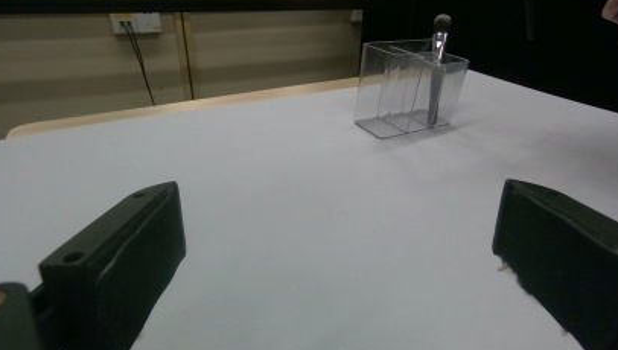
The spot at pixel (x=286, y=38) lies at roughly one thousand six hundred twenty-five millimetres from the camera.
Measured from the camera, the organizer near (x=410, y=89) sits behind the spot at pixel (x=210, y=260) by one hundred forty-nine millimetres.
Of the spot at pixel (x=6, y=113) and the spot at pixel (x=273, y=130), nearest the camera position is the spot at pixel (x=273, y=130).
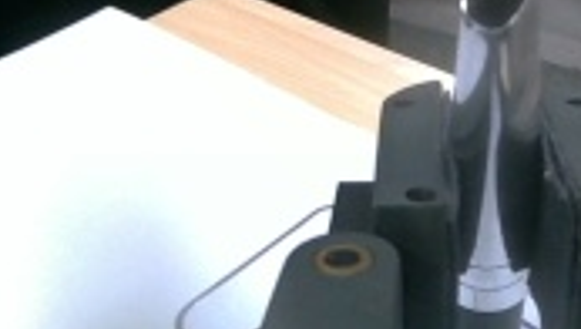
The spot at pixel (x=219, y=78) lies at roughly four hundred eighty-seven millimetres from the camera.
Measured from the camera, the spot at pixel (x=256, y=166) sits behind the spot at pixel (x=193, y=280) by fifty-six millimetres.
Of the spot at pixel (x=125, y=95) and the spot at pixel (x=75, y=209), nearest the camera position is the spot at pixel (x=75, y=209).
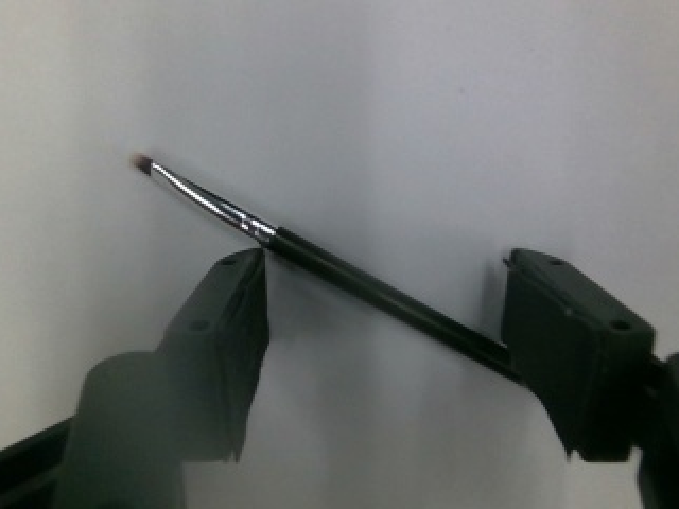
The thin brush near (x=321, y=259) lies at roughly one hundred three millimetres from the camera.
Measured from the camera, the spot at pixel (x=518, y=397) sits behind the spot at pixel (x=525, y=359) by twenty-five millimetres.
